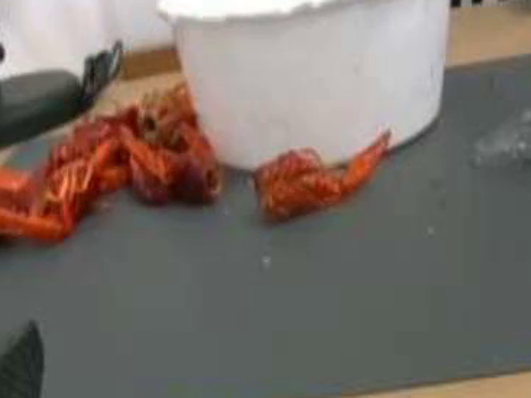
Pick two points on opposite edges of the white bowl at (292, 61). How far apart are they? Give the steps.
True size ~ 17.9 cm
Edge pixels: (189, 83), (446, 31)
Size in the image = sqrt((446 - 189)**2 + (83 - 31)**2) = 262 px
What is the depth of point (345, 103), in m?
0.457
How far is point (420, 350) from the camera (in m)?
0.301
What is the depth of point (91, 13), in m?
0.850
